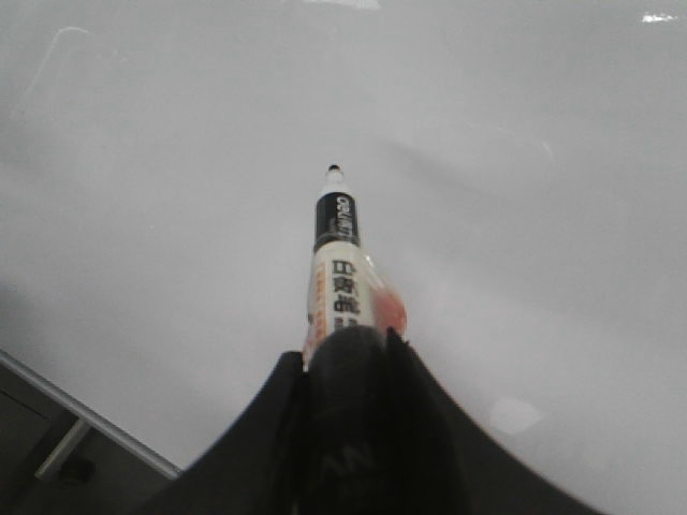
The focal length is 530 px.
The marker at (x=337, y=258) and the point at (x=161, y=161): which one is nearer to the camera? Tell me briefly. It's the marker.
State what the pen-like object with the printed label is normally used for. It is a marker, normally used for writing or drawing on a whiteboard.
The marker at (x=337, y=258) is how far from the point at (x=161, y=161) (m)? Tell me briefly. I'd say 0.264 m.
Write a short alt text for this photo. A black-capped white marker at the tip of a dark gripper, above a pale, glossy surface.
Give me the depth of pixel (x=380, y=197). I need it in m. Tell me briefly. About 0.307 m.
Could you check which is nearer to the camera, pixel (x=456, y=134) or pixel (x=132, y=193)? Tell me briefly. The nearer one is pixel (x=456, y=134).
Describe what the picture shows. A dark gripper reaches in from the bottom edge toward a white and black marker with Chinese lettering, over a smooth grey-white surface with a metal edge and part of a leg visible at the lower left.
